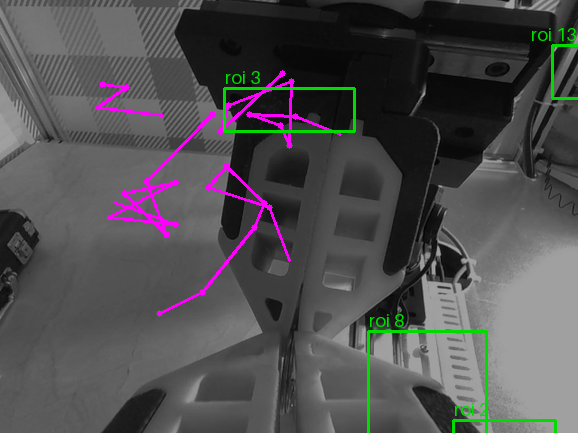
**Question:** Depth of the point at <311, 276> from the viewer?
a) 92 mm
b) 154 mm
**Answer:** a

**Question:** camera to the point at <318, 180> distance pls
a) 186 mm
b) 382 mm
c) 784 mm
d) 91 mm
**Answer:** d

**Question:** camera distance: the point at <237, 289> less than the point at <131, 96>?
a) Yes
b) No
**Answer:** a

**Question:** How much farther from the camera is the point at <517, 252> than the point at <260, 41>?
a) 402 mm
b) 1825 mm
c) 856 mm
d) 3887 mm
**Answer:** a

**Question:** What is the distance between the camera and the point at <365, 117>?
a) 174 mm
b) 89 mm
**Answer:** b

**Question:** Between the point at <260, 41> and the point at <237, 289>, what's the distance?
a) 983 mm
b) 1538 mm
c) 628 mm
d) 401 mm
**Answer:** d

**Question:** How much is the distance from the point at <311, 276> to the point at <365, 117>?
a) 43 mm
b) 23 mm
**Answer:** a

